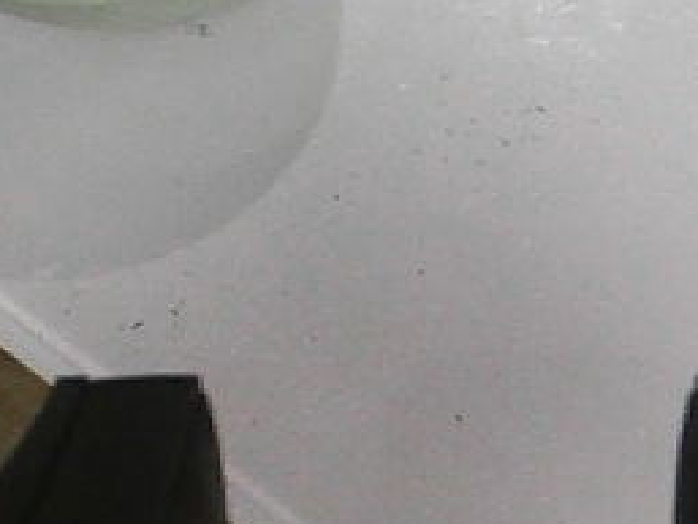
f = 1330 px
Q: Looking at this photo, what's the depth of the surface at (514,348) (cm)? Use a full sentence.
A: From the viewpoint of this photo, the surface at (514,348) is 32.7 cm away.
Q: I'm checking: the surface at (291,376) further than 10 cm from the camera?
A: yes
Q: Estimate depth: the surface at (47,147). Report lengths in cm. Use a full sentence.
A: The camera sees the surface at (47,147) at a depth of 34.4 cm.
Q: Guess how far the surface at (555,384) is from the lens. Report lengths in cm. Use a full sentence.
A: The surface at (555,384) is at a depth of 32.4 cm.
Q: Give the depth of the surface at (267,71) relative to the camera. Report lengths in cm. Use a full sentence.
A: From where the picture was taken, the surface at (267,71) is about 34.6 cm away.
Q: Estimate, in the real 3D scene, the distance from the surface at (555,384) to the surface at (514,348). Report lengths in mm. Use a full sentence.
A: As the crow flies, the surface at (555,384) to the surface at (514,348) is 13 mm.
